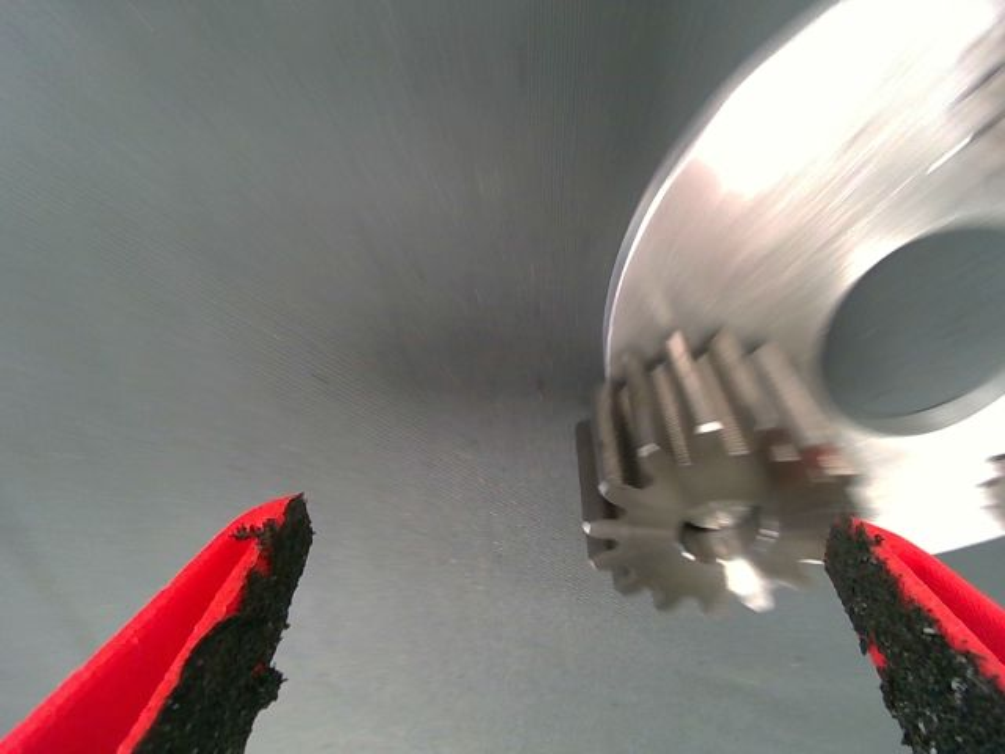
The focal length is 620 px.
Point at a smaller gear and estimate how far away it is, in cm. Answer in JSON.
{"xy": [716, 478], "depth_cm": 10.0}
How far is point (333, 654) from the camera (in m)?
0.20
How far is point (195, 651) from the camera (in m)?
0.06
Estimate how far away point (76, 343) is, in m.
0.13
